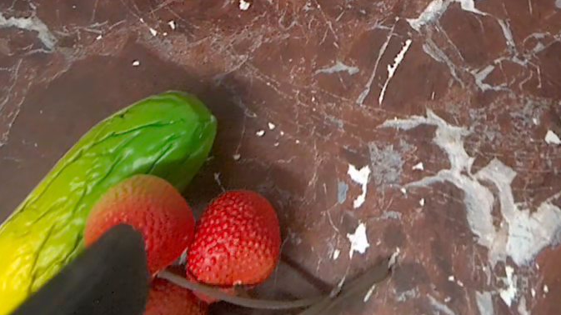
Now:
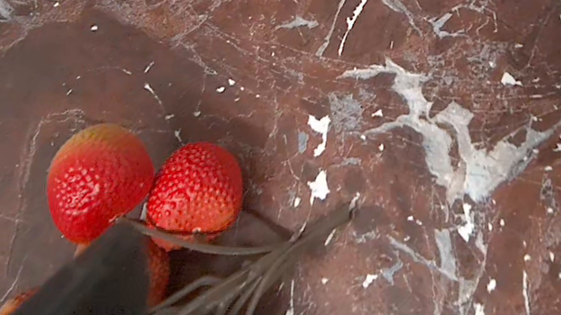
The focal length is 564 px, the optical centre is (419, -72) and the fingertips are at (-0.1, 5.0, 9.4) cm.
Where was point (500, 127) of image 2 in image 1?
[544, 187]
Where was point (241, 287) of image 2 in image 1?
out of view
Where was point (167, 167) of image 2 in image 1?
[206, 219]
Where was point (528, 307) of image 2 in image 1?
out of view
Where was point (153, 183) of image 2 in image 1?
[193, 237]
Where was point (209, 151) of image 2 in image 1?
[247, 201]
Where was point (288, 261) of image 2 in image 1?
out of view
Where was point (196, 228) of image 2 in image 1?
[236, 281]
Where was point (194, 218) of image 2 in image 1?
[234, 272]
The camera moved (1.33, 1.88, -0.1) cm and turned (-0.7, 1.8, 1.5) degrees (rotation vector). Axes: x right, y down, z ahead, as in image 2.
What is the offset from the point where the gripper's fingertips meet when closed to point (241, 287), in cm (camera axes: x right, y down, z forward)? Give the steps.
Same point in image 1: out of view, so can't triangulate
Estimated depth ≈ 21.9 cm
Right of the camera ≈ -6.9 cm
Down from the camera ≈ 13.1 cm
Offset = (right, down, depth) - fingertips = (-6.9, 13.1, 21.9) - (-0.1, 5.0, 9.4) = (-6.8, 8.1, 12.5) cm
Between the fingers? no
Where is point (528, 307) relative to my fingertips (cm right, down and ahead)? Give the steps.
Same point in image 1: out of view, so can't triangulate
Estimated depth ≈ 21.8 cm
Right of the camera ≈ 4.2 cm
Down from the camera ≈ 13.7 cm
Offset = (right, down, depth) - fingertips = (4.2, 13.7, 21.8) - (-0.1, 5.0, 9.4) = (4.3, 8.7, 12.4) cm
Between the fingers? no
